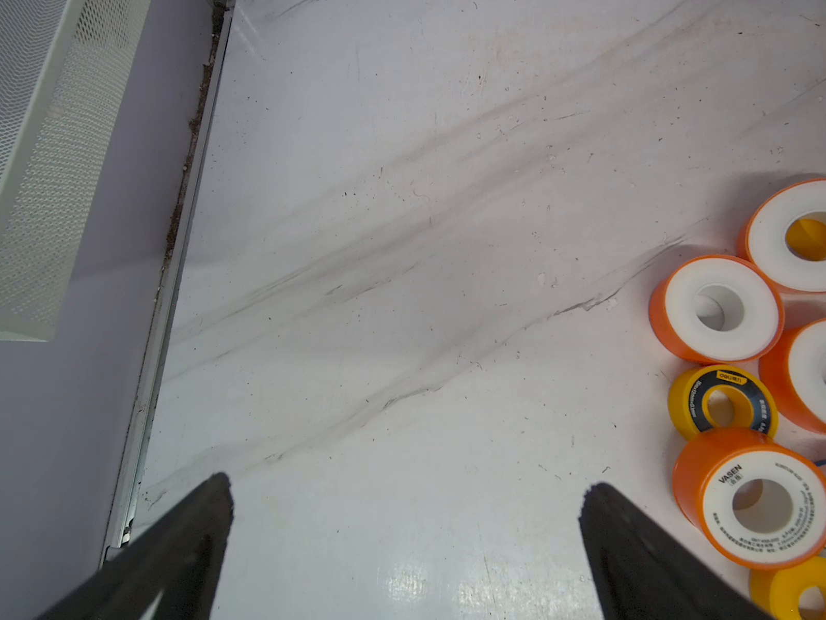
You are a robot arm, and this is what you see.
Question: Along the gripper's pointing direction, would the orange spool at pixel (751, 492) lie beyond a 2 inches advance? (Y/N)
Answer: Y

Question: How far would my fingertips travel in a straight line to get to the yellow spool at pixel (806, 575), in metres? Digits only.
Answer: 0.277

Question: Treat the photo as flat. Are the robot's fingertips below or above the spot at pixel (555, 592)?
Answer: above

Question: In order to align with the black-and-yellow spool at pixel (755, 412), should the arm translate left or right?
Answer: right

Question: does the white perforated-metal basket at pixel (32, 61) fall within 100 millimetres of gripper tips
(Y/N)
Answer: N

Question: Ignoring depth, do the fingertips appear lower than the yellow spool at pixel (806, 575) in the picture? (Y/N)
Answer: N

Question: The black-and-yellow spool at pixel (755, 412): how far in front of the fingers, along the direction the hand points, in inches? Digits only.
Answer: 4.5

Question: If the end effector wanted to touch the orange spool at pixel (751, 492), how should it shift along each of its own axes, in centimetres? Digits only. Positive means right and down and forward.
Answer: [+21.4, +11.2, +8.6]

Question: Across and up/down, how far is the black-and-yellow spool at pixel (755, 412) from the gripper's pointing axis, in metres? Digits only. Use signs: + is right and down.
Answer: [+0.224, +0.075]

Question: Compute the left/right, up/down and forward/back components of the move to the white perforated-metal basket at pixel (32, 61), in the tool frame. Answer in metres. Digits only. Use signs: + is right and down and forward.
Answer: [-0.183, -0.111, +0.134]

